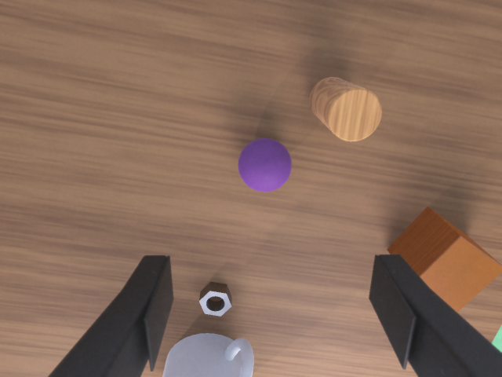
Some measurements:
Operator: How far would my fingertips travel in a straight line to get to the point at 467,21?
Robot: Measured at the fingertips, my distance to the point at 467,21 is 24.0 cm.
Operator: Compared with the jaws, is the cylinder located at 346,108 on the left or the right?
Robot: From the hand's current position, the cylinder located at 346,108 is to the right.
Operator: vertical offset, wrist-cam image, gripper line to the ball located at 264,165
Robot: To bring the jaws onto the ball located at 264,165 vertically in the wrist view, the gripper should travel 0.7 cm up.
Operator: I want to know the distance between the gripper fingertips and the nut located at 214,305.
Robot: The distance from the fingertips to the nut located at 214,305 is 21.2 cm.
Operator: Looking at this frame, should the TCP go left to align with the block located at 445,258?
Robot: Nope.
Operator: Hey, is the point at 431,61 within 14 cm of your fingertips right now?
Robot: Nope.
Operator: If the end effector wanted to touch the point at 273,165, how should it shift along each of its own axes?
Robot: The three-part move needed to put the fingertips on the point at 273,165 is 0.9 cm right, 0.7 cm up and 12.1 cm forward.
